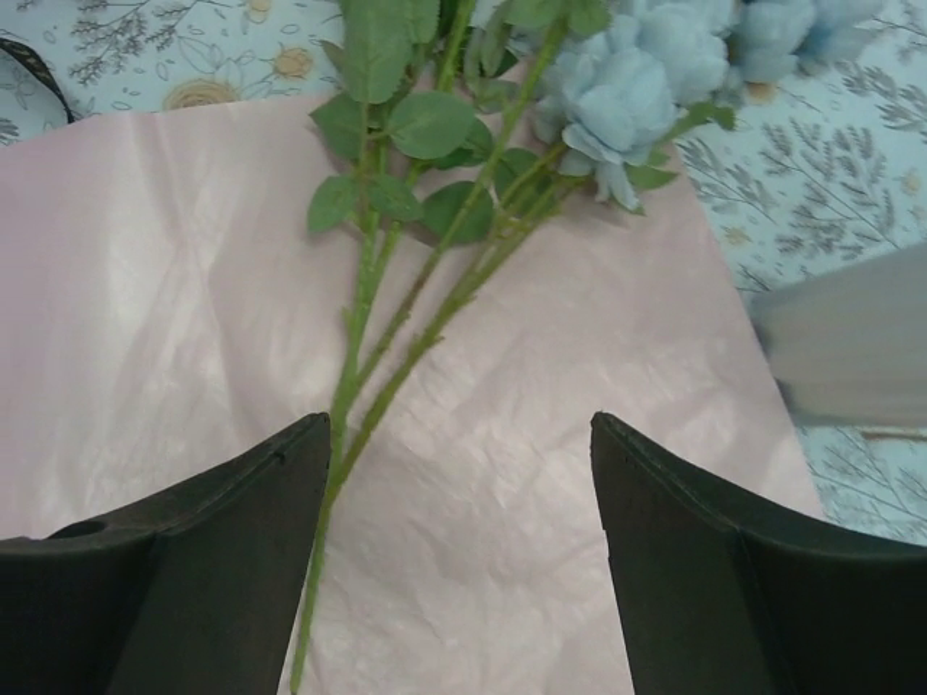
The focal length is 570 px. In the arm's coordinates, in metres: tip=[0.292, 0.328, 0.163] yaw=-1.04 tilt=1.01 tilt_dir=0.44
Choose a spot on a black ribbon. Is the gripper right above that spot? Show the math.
Black ribbon: pixel (31, 54)
Going straight down, the gripper lands at: (425, 428)
Error right in the picture ≈ -0.196 m
Error up in the picture ≈ 0.182 m
Picture right, in the arm's axes = (cos(yaw), sin(yaw)) = (cos(-1.04), sin(-1.04)) = (0.506, -0.862)
Picture up, in the arm's axes = (-sin(yaw), cos(yaw)) = (0.862, 0.506)
Move = error right × picture right + error up × picture up = -0.196 × (0.506, -0.862) + 0.182 × (0.862, 0.506) = (0.058, 0.261) m
New position = tip + move = (0.292, 0.328) + (0.058, 0.261) = (0.350, 0.589) m
Length of the move = √(0.058² + 0.261²) = 0.267 m
Lined up (within 0.02 m)? 0.267 ≥ 0.02, so no
